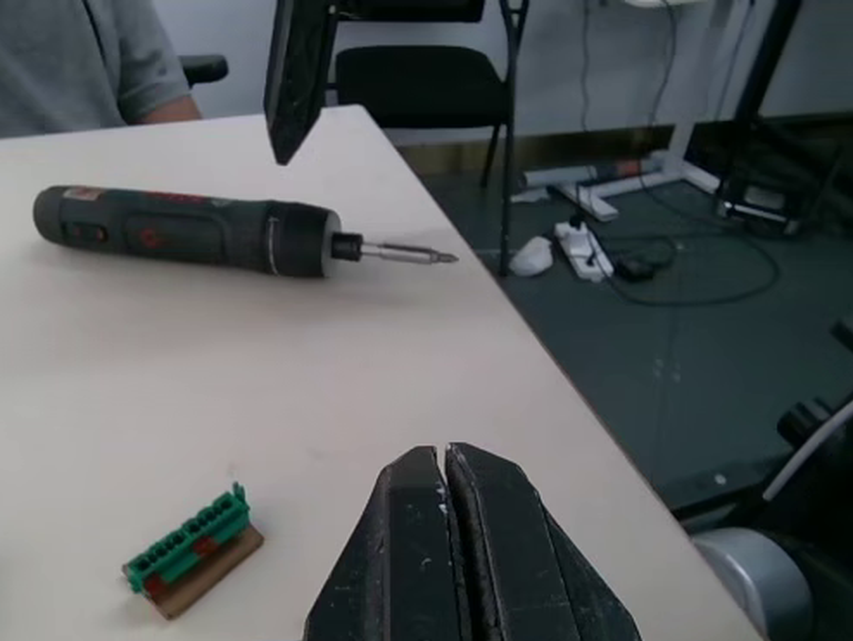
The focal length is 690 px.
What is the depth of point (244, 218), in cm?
33.0
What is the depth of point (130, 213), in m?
0.342
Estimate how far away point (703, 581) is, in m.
0.223
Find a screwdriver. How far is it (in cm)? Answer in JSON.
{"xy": [270, 237], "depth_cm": 32.9}
